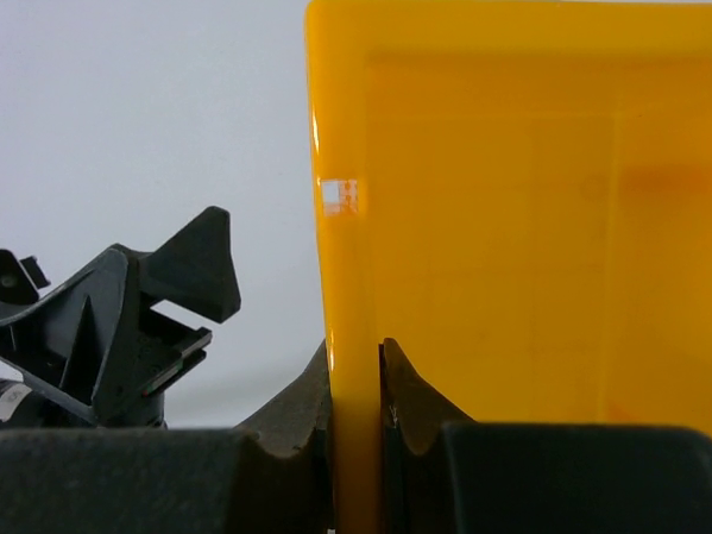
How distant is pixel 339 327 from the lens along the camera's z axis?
0.093 metres

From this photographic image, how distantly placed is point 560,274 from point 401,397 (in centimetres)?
11.8

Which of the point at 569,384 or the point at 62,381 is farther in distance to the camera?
the point at 62,381

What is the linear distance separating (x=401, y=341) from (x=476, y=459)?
14.9 cm

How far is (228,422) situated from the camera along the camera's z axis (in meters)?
0.749

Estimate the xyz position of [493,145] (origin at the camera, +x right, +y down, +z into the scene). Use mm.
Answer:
(51, -45, 171)

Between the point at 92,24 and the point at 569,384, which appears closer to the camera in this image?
the point at 569,384

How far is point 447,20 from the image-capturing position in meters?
0.090

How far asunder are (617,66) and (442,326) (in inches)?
4.24

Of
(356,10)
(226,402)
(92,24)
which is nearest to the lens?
(356,10)

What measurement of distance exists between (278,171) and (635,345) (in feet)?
1.821

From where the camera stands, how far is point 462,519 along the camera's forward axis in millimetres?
34

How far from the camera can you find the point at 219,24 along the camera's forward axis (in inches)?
24.20

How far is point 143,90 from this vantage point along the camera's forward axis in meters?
0.637

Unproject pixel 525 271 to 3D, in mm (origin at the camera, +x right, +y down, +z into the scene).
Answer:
(67, 2, 182)

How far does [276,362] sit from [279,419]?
66.3 cm

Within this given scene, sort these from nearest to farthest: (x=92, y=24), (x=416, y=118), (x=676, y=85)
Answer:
(x=676, y=85) < (x=416, y=118) < (x=92, y=24)

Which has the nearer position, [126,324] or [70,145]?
[126,324]

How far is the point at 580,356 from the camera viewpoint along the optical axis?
0.190 m

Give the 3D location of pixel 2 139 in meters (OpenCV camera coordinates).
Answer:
(-0.486, -0.175, 0.648)

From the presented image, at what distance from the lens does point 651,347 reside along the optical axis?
0.175 metres

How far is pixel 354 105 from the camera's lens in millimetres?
91

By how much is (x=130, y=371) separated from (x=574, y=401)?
8.05 inches
